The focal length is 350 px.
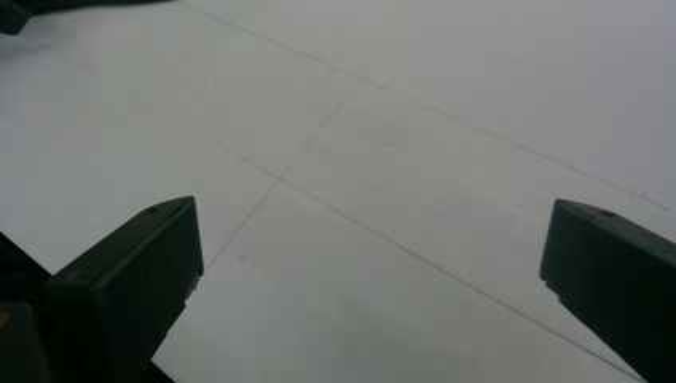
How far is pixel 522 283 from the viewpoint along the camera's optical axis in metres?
0.169

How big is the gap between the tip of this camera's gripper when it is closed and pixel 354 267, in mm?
71

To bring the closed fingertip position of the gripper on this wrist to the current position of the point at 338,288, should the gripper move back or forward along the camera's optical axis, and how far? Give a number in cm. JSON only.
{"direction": "forward", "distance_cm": 5.9}

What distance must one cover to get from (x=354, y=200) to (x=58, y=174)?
0.181 m

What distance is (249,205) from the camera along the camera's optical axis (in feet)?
0.639

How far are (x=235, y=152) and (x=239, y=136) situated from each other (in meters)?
0.012

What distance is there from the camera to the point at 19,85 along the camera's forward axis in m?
0.247

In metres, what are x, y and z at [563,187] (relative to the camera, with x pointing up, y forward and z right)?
(0.002, 0.192, 0.126)

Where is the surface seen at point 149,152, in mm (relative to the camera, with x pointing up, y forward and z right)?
(24, 214, -117)

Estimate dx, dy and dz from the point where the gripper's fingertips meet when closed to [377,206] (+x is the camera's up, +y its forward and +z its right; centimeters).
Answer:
(-0.2, 7.9, 1.3)

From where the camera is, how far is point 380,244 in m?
0.181

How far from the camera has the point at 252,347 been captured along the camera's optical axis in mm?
160

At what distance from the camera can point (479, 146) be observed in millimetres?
207

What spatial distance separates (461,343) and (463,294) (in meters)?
0.023

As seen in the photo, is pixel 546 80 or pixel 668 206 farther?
pixel 546 80

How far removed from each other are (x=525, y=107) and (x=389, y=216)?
4.61 inches

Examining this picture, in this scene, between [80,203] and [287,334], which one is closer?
[287,334]

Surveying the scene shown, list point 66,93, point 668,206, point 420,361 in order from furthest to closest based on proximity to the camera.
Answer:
point 66,93
point 668,206
point 420,361

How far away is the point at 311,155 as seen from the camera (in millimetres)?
209

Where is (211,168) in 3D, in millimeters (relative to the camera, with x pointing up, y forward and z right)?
(14, 207, -75)

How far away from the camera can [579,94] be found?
22.2cm

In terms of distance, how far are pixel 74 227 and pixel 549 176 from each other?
0.269m

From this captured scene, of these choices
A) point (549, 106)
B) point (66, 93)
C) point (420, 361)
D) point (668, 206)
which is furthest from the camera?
point (66, 93)

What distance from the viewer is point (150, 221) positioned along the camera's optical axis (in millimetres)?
76

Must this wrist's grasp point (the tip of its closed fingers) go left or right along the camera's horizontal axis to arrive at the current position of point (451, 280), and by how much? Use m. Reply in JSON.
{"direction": "right", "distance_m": 0.048}

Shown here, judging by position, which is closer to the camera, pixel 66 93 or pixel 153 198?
pixel 153 198

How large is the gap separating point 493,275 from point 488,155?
0.235 ft
